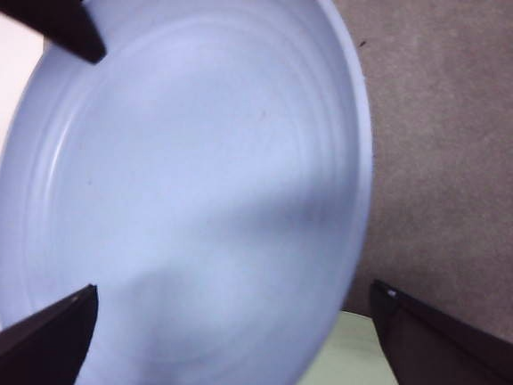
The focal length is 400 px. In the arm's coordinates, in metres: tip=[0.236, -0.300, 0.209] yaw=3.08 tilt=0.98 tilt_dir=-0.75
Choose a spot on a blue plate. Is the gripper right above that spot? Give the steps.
Blue plate: at (193, 178)
Where the gripper would land: (313, 295)
Offset right in the picture ≈ -0.052 m
Offset up in the picture ≈ 0.056 m
Picture right, in the arm's axes = (cos(yaw), sin(yaw)) = (cos(3.08), sin(3.08)) = (-0.998, 0.062)
Picture up, in the arm's axes = (-sin(yaw), cos(yaw)) = (-0.062, -0.998)
Move = offset right × picture right + offset up × picture up = -0.052 × (-0.998, 0.062) + 0.056 × (-0.062, -0.998) = (0.048, -0.059) m
Target = tip + move = (0.236, -0.300) + (0.048, -0.059) = (0.284, -0.359) m
Length of the move = √(0.048² + (-0.059)²) = 0.076 m
Lined up (within 0.02 m)? 0.076 ≥ 0.02, so no
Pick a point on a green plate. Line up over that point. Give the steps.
Green plate: at (344, 384)
Where the gripper would land: (313, 295)
Offset right in the picture ≈ -0.093 m (measured in the arm's xy plane; from this camera angle, the point appears right of the landing spot)
Offset up in the picture ≈ -0.067 m
Picture right, in the arm's axes = (cos(yaw), sin(yaw)) = (cos(3.08), sin(3.08)) = (-0.998, 0.062)
Picture up, in the arm's axes = (-sin(yaw), cos(yaw)) = (-0.062, -0.998)
Move = offset right × picture right + offset up × picture up = -0.093 × (-0.998, 0.062) + (-0.067) × (-0.062, -0.998) = (0.097, 0.061) m
Target = tip + move = (0.236, -0.300) + (0.097, 0.061) = (0.333, -0.239) m
Length of the move = √(0.097² + 0.061²) = 0.115 m
Lined up to begin with (within 0.02 m)? 0.115 ≥ 0.02, so no
